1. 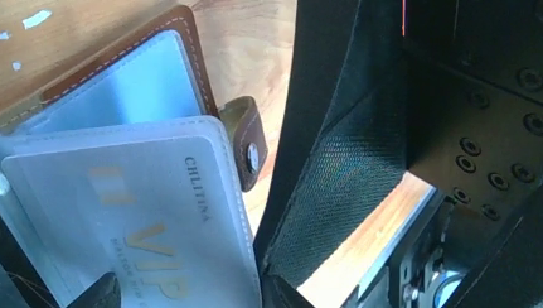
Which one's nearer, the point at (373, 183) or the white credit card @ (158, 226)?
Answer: the white credit card @ (158, 226)
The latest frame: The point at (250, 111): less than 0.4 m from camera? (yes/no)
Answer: yes
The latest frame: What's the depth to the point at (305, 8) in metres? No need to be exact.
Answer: 0.13 m
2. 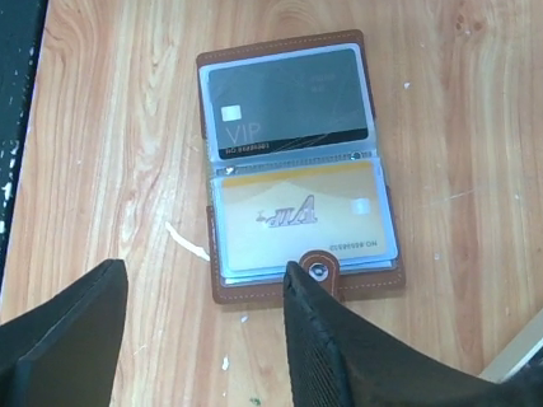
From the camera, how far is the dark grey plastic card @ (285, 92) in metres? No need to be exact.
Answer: 0.32 m
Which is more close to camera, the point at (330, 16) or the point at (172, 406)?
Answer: the point at (172, 406)
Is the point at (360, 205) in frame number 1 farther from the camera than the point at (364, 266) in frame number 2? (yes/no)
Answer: no
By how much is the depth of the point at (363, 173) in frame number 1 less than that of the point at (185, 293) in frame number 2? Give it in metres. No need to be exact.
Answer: 0.15 m
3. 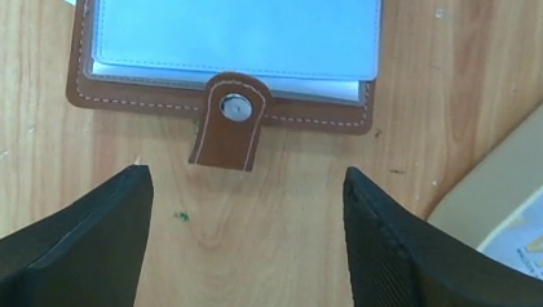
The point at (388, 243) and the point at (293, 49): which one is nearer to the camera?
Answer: the point at (388, 243)
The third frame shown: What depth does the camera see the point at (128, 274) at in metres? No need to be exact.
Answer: 0.13 m
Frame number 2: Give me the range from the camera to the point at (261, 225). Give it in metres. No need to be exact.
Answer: 0.30 m
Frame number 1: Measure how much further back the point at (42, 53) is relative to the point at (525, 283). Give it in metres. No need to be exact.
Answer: 0.03 m
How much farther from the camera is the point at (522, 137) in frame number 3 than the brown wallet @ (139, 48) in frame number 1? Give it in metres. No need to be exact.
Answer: 0.05 m
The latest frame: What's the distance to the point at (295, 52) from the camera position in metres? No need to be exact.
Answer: 0.19 m
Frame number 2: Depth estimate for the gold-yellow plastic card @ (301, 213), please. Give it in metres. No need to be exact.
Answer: 0.31 m
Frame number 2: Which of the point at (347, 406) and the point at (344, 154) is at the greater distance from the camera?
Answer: the point at (344, 154)
